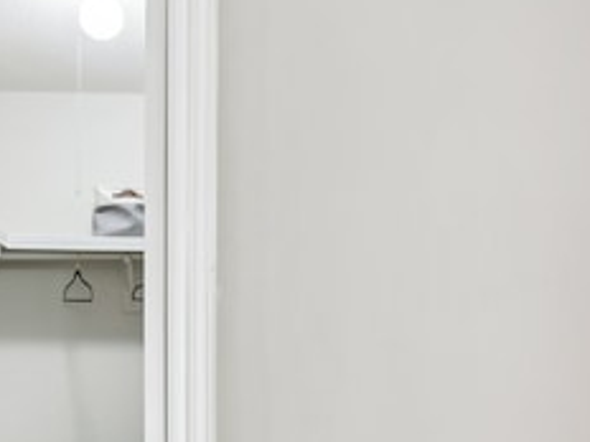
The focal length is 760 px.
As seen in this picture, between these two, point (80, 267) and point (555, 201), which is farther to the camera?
point (80, 267)

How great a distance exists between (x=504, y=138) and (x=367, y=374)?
0.42 m

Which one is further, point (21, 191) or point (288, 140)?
point (21, 191)

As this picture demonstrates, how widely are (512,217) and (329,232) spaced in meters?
0.29

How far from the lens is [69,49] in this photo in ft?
11.6

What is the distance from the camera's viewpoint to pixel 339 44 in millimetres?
1173

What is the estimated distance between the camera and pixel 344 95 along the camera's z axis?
1.16 m

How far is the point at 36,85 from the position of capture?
4.03 meters

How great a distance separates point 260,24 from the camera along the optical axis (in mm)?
1164

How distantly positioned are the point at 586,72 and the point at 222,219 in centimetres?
62

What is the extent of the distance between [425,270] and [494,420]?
255 millimetres

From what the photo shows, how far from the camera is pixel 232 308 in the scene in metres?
1.10

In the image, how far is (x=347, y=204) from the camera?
114cm

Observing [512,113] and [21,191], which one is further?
[21,191]

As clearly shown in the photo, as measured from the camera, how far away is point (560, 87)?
1.21 metres

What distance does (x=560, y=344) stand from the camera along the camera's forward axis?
1159 mm

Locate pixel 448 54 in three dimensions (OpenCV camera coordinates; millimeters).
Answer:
(236, -247, 1194)

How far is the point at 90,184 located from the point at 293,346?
3.15m

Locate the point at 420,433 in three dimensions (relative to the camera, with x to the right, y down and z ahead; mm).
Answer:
(191, 322, 1106)

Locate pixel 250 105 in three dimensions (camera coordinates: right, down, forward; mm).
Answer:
(-64, -164, 1148)

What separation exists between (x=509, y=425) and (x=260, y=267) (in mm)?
454
